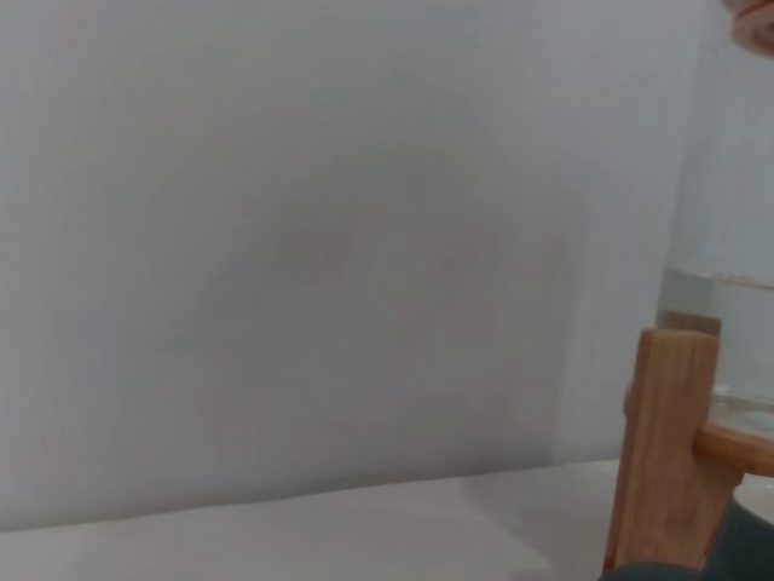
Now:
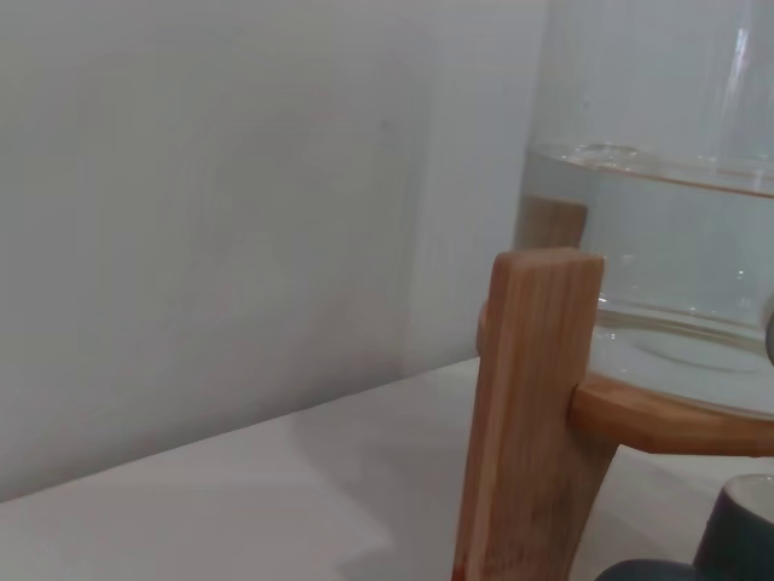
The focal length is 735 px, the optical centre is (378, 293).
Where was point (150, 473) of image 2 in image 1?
[362, 500]
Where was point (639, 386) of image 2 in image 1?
[746, 432]
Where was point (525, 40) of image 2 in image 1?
[664, 198]
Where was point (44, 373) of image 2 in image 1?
[299, 413]
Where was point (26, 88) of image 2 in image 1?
[320, 218]
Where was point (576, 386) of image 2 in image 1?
[699, 428]
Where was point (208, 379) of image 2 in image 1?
[403, 438]
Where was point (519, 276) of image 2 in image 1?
[658, 343]
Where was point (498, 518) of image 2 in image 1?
[640, 519]
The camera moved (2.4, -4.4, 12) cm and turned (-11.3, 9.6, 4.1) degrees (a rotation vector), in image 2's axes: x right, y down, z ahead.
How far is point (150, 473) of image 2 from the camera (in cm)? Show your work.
Same point in image 1: (362, 500)
Lens distortion: small
Without the rotation = (362, 500) rotated by (11.3, -9.6, -4.1) degrees = (249, 357)
Disparity in y = 357 - 473 = -116 px
Pixels from centre = 357 - 293 = 64 px
Depth = (focal length * move down - pixels from centre * move ahead) / disparity = (735 * (-4.4) - 64 * 12) / (-116) = (-3234 - 768) / (-116) = -4002 / (-116) = 34.5 cm
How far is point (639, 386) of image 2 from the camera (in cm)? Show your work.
Same point in image 1: (746, 432)
Lens distortion: small
Without the rotation = (746, 432) rotated by (11.3, -9.6, -4.1) degrees = (602, 261)
Disparity in y = 261 - 386 = -125 px
Pixels from centre = 261 - 293 = -32 px
Depth = (focal length * move down - pixels from centre * move ahead) / disparity = (735 * (-4.4) - (-32) * 12) / (-125) = (-3234 - (-384)) / (-125) = -2850 / (-125) = 22.8 cm
